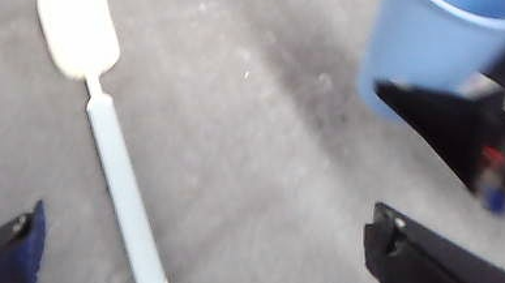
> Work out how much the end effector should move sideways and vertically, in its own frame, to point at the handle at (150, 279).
Shift 1.5 in to the left and 6.7 in down.
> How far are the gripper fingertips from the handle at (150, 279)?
About 10.6 in straight-line.
